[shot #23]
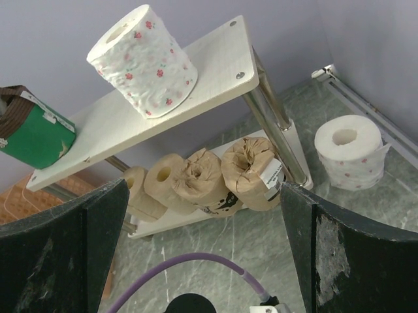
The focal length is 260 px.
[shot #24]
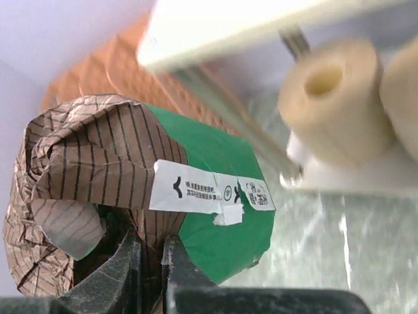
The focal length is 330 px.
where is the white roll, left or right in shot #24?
right
